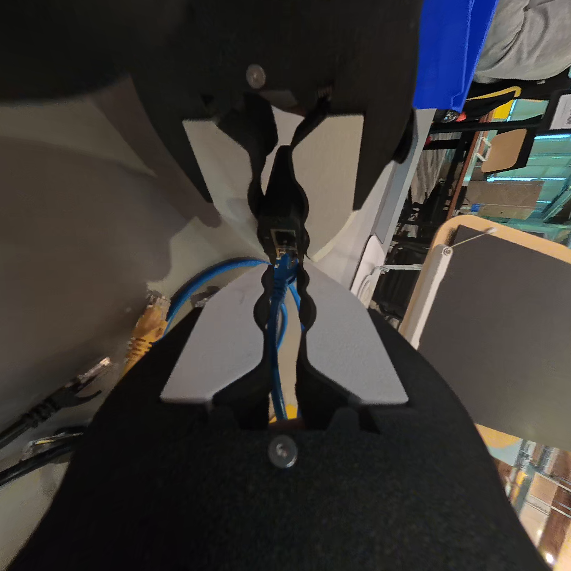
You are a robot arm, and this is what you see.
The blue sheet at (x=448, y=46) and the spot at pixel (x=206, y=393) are thirty-five centimetres apart.
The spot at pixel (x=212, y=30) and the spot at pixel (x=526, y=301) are fifty-two centimetres apart.
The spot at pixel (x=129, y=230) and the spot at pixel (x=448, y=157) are six hundred twenty-four centimetres apart.
